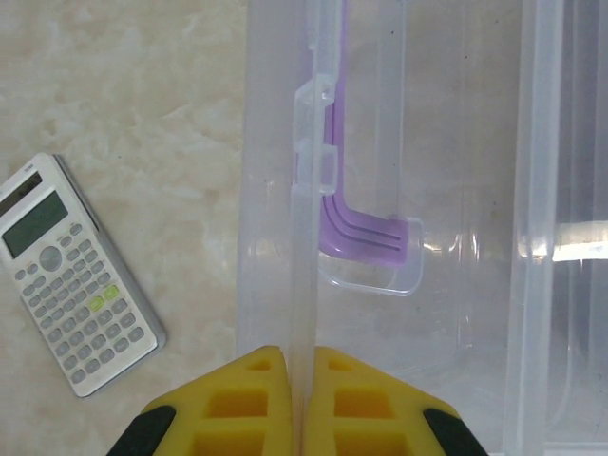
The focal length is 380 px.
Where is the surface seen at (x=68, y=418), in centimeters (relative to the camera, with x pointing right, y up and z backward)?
(-17.3, -14.2, -28.0)

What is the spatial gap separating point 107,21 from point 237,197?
173 millimetres

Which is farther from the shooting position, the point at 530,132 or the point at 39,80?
the point at 39,80

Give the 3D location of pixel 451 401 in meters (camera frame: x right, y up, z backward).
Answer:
(0.095, -0.105, -0.228)

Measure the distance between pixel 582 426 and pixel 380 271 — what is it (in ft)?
0.476

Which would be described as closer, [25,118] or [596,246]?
[596,246]

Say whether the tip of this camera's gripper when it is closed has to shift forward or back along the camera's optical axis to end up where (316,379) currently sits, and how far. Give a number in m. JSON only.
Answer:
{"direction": "back", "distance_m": 0.020}

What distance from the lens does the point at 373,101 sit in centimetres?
24.1

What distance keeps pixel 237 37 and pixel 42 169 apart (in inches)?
6.81

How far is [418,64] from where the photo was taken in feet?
0.775

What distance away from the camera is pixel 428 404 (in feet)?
0.213

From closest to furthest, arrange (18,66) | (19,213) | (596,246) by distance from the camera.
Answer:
(596,246)
(19,213)
(18,66)

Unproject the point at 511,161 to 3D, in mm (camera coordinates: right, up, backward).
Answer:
(130, 42, -225)

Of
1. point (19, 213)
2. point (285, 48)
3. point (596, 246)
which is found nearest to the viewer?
point (596, 246)

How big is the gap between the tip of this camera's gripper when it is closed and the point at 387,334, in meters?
0.156

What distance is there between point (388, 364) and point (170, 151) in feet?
0.682

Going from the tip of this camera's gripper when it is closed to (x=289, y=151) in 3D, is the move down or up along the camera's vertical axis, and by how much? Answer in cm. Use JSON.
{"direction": "up", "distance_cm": 8.8}

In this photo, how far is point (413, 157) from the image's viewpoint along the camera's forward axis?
236 millimetres

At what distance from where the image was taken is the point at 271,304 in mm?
252

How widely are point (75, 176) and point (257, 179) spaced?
0.478ft

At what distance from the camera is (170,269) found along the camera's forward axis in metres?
0.266

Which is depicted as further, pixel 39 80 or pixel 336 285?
pixel 39 80

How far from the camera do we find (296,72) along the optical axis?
251 millimetres

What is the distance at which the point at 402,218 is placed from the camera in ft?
0.771

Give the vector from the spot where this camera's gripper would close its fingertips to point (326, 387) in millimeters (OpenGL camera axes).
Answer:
(5, 5, 23)

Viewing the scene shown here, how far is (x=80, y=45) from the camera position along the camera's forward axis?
286 mm

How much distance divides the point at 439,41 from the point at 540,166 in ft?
0.325
